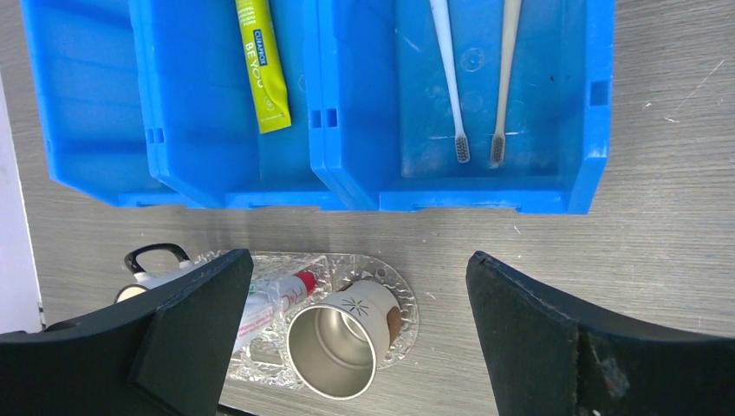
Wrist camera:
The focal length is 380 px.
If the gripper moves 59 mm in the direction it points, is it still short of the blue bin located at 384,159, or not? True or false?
true
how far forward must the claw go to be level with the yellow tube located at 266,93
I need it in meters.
0.229 m
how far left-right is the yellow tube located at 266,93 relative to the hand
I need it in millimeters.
left: 87 mm
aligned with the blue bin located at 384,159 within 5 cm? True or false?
false
